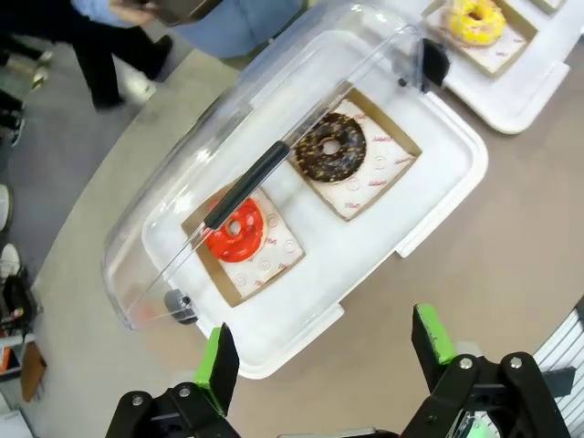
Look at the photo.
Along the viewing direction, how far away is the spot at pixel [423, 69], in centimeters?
37.2 centimeters.
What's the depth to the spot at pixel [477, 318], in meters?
0.379 meters.
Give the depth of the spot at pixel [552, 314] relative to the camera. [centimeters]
34.5 centimeters.
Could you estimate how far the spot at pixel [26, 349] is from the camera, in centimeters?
183.5 centimeters.
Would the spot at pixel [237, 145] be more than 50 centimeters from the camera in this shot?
No.
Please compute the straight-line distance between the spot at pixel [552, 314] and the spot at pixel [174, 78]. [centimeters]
179.4 centimeters.
